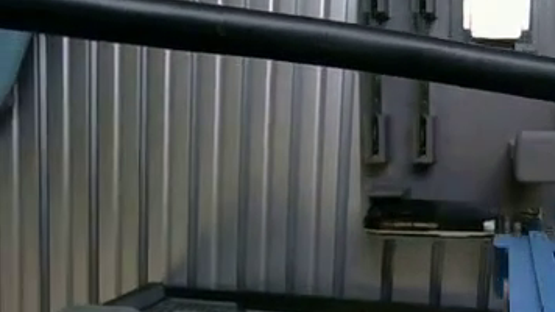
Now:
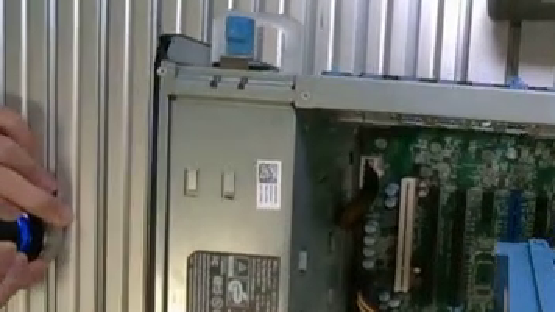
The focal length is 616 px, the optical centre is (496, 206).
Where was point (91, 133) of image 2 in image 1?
out of view
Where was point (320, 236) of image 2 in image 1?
out of view
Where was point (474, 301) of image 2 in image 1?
out of view
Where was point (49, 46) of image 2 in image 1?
out of view
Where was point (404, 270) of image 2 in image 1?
out of view
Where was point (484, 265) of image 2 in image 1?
out of view
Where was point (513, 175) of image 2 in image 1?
out of view
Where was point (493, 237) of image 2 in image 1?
out of view
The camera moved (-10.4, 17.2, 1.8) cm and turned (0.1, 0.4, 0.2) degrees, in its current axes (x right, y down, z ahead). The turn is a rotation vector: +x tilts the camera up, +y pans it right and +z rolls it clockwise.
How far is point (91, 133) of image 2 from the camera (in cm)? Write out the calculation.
Match in image 1: out of view, so can't triangulate
Estimated depth ≈ 48.6 cm
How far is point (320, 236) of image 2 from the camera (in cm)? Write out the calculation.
Match in image 1: out of view, so can't triangulate
Estimated depth ≈ 38.5 cm
